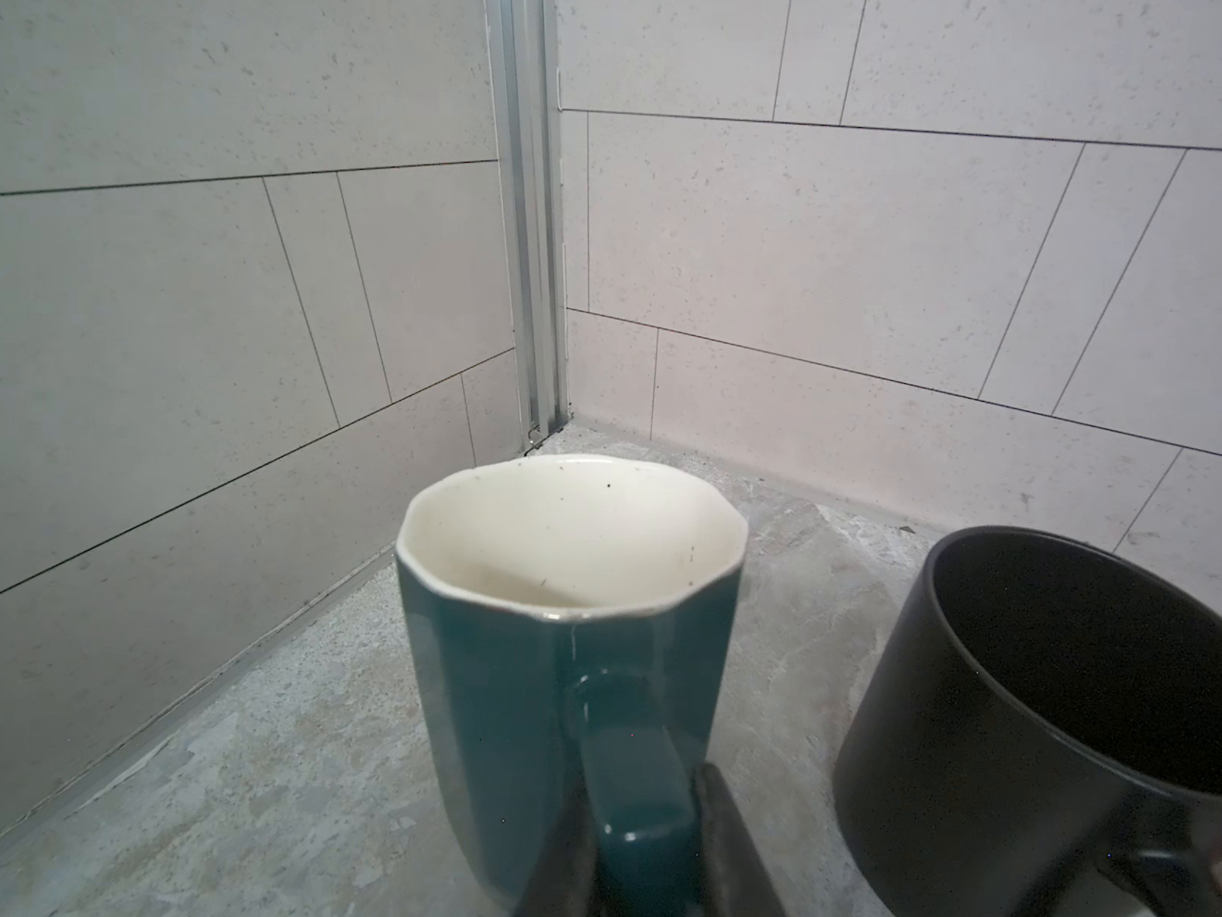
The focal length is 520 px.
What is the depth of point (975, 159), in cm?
26.4
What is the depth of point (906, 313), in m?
0.31
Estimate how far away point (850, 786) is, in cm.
17.8
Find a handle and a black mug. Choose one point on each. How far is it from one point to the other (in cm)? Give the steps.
Handle: pixel (643, 814), depth ~ 6.9 cm
Black mug: pixel (1109, 711), depth ~ 16.0 cm
Difference in the image plane ~ 14.7 cm
Depth difference = 16.0 - 6.9 = 9.1 cm
Total distance = sqrt(difference in the image plane**2 + depth difference**2) = sqrt(14.7**2 + 9.1**2) = 17.3 cm
